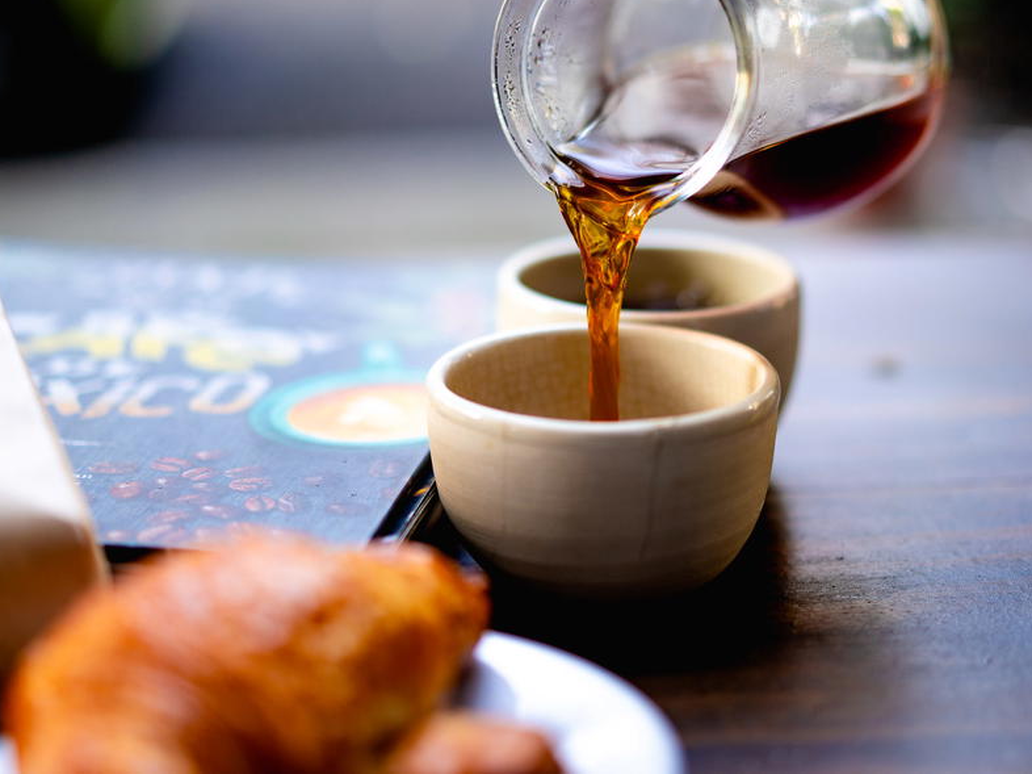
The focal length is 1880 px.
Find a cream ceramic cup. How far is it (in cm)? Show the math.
Location: (603, 469)
Opposite edges: (432, 448), (771, 464)
Span in the image = √((771 − 432)² + (464 − 448)²) = 339 px
True span ≈ 8.2 cm
Depth = focal length × true span / span in the image = 1880 × 8.2 / 339 = 45.5 cm
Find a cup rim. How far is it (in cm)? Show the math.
Location: (604, 430)
Opposite edges: (428, 388), (780, 393)
Span in the image = √((780 − 428)² + (393 − 388)²) = 352 px
True span ≈ 8.5 cm
Depth = focal length × true span / span in the image = 1880 × 8.5 / 352 = 45.4 cm
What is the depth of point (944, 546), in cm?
51.8
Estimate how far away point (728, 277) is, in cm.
61.2
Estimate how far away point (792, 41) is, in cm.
53.7
